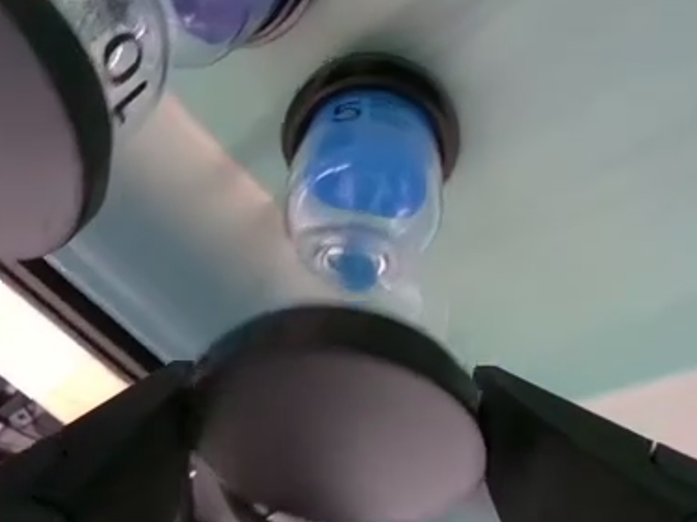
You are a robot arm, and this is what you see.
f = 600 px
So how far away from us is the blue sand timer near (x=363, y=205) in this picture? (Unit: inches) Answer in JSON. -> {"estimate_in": 5.1}
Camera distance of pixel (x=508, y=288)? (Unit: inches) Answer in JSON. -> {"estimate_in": 7.5}
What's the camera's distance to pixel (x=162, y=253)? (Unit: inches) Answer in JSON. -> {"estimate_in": 8.8}
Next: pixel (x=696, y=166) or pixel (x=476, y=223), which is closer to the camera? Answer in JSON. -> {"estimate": "pixel (x=696, y=166)"}
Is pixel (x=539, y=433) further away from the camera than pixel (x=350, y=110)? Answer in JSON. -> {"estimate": false}
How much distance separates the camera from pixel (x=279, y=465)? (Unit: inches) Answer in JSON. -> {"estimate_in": 3.4}
